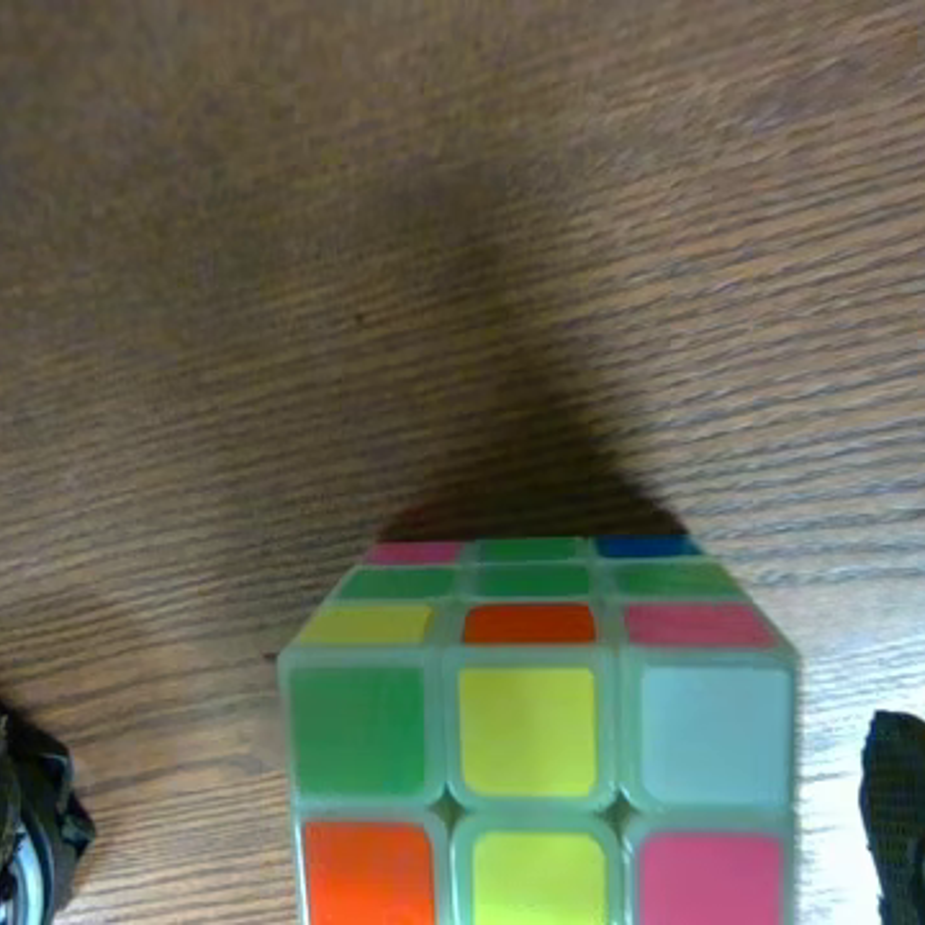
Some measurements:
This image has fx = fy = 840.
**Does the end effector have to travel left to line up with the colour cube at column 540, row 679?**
no

